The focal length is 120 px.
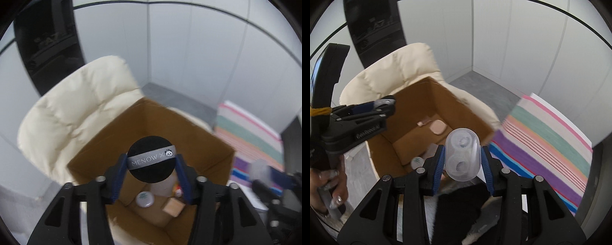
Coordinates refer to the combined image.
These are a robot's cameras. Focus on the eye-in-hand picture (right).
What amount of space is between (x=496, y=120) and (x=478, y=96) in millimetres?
806

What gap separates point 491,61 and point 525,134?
3.335 ft

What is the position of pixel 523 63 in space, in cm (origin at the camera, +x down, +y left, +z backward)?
(-51.4, -57.6, -87.8)

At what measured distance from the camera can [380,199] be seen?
0.140 ft

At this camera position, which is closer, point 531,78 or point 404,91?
point 404,91

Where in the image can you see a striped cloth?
(546, 139)

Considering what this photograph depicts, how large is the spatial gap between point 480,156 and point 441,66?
1156mm

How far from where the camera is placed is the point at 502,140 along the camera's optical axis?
41.8 cm

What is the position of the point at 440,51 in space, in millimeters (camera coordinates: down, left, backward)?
(-644, 206, -972)

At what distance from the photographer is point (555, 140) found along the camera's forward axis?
399 mm

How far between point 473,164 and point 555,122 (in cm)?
57.2

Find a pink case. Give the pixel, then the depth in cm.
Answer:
(438, 127), 48.7 cm

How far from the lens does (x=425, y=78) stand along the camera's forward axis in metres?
0.386

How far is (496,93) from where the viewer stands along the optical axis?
1212 millimetres

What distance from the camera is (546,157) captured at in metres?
0.362

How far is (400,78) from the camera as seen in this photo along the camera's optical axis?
0.481 metres

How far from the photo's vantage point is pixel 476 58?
4.224ft

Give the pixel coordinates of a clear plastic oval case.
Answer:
[462, 154]

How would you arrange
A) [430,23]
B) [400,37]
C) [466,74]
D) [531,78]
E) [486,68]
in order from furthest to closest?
[466,74] → [486,68] → [531,78] → [430,23] → [400,37]

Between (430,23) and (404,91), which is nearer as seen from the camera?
(404,91)
